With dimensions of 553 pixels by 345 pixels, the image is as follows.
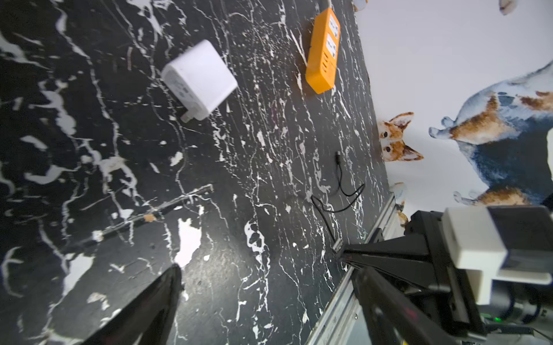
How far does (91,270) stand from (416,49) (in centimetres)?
78.4

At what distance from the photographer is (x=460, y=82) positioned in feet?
1.68

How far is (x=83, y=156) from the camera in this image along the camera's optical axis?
13.8 centimetres

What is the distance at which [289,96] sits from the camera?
31.0 cm

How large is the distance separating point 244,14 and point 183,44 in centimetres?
11.2

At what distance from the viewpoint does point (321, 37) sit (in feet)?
1.18

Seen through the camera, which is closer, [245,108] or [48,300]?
[48,300]

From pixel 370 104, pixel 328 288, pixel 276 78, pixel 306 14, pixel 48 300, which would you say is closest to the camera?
pixel 48 300

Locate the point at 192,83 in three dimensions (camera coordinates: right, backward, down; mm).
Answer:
(-69, -171, -70)

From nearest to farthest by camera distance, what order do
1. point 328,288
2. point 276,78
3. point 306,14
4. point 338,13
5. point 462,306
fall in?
1. point 462,306
2. point 276,78
3. point 328,288
4. point 306,14
5. point 338,13

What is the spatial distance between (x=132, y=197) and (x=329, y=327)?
364 mm

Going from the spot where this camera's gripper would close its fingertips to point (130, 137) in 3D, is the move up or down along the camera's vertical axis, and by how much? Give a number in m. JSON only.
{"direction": "up", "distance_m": 0.074}

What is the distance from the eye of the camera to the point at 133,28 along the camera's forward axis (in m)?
0.17

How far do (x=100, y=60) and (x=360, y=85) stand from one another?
1.871ft

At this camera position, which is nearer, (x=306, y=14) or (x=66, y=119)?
(x=66, y=119)

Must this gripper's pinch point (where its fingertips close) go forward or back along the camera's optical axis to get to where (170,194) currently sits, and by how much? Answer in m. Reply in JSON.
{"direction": "forward", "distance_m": 0.081}

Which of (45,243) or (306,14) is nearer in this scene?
(45,243)

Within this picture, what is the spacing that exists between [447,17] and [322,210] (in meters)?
0.58

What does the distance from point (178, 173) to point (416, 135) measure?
0.69 metres

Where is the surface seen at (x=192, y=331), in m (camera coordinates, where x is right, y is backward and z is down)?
(-0.071, -0.178, 0.140)

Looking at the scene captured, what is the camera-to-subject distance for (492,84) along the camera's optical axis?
478 mm

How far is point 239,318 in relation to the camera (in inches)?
8.38

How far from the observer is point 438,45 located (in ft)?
1.71

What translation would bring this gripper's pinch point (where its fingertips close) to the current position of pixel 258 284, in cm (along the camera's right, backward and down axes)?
(-1.4, -14.0, 8.2)

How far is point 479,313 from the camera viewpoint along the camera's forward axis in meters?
0.15

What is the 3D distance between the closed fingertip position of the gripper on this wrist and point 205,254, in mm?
120

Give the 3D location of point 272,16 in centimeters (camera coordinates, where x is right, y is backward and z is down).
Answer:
(0.3, -30.1, -22.2)
